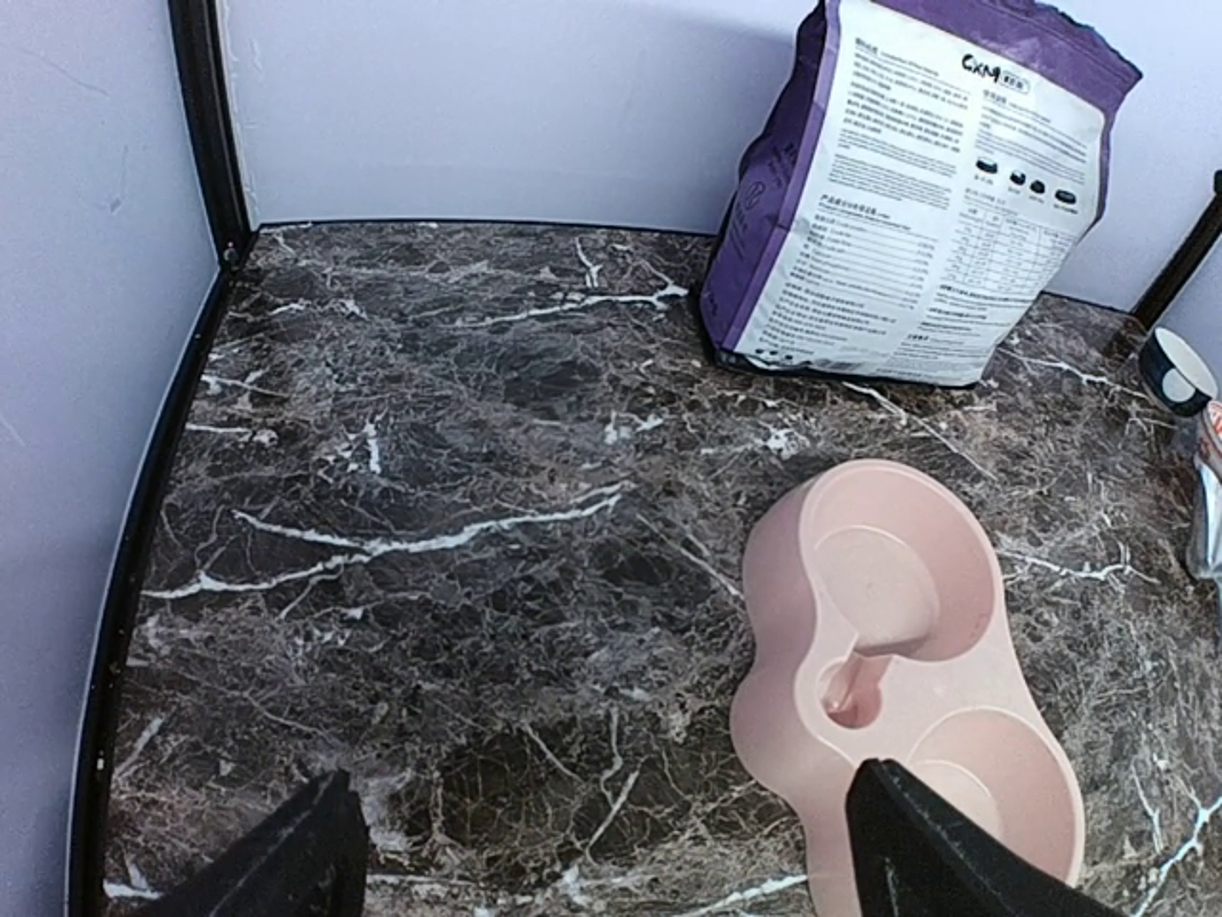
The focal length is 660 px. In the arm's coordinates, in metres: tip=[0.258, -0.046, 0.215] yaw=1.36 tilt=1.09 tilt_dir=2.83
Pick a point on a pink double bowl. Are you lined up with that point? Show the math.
Pink double bowl: pixel (871, 574)
Where the gripper would land if lowered straight down: (525, 868)
Offset right in the image ≈ 0.199 m
Offset up in the image ≈ 0.160 m
Image right, in the arm's axes = (cos(yaw), sin(yaw)) = (cos(1.36), sin(1.36)) = (0.209, 0.978)
Image up, in the arm's axes = (-sin(yaw), cos(yaw)) = (-0.978, 0.209)
Move = offset right × image right + offset up × image up = 0.199 × (0.209, 0.978) + 0.160 × (-0.978, 0.209) = (-0.115, 0.228) m
New position = tip + move = (0.258, -0.046) + (-0.115, 0.228) = (0.143, 0.182) m
Distance to move = √((-0.115)² + 0.228²) = 0.255 m
Lined up (within 0.02 m)? 0.255 ≥ 0.02, so no
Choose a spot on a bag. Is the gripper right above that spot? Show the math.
Bag: pixel (923, 176)
Where the gripper would land if lowered straight down: (525, 868)
Offset right in the image ≈ 0.205 m
Offset up in the image ≈ 0.329 m
Image right, in the arm's axes = (cos(yaw), sin(yaw)) = (cos(1.36), sin(1.36)) = (0.209, 0.978)
Image up, in the arm's axes = (-sin(yaw), cos(yaw)) = (-0.978, 0.209)
Move = offset right × image right + offset up × image up = 0.205 × (0.209, 0.978) + 0.329 × (-0.978, 0.209) = (-0.279, 0.269) m
New position = tip + move = (0.258, -0.046) + (-0.279, 0.269) = (-0.021, 0.223) m
Distance to move = √((-0.279)² + 0.269²) = 0.388 m
Lined up (within 0.02 m)? 0.388 ≥ 0.02, so no
